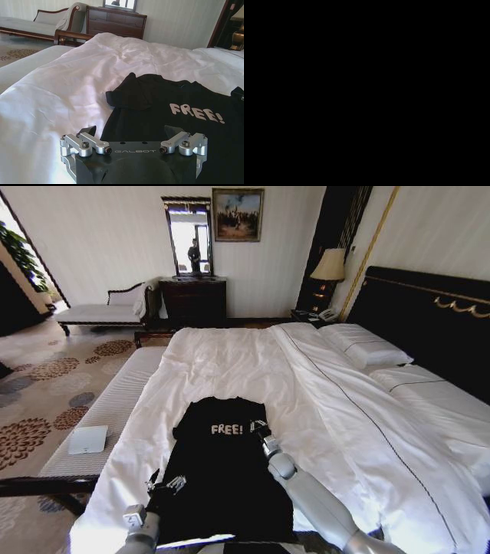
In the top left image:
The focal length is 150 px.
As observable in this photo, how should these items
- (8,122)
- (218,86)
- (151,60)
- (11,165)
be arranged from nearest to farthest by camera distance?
(11,165) < (8,122) < (218,86) < (151,60)

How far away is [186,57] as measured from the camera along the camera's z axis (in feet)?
3.76

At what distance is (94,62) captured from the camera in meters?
0.70

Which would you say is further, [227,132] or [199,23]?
[199,23]

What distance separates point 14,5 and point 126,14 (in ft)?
8.26

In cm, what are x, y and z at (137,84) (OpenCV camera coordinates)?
(5.4, -3.6, 53.4)

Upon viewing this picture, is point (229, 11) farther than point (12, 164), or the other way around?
point (229, 11)

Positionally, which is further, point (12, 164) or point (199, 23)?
point (199, 23)

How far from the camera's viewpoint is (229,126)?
0.44m

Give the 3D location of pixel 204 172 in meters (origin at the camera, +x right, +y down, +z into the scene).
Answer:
(0.165, 0.155, 0.300)

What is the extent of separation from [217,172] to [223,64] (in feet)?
3.33

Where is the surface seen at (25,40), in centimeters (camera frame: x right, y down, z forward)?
(-215.1, -119.3, 329.8)

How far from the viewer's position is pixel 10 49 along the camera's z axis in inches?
105.55

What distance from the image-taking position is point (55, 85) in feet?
1.42

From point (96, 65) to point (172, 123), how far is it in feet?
1.41

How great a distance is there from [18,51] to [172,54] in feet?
8.87

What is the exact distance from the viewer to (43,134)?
295 millimetres

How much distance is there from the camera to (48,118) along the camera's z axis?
331mm

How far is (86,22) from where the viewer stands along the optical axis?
2.95m

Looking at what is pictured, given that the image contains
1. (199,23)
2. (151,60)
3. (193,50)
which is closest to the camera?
(151,60)

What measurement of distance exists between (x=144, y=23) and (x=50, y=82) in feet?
9.33

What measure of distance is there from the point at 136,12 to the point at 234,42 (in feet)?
6.38

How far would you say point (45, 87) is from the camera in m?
0.40
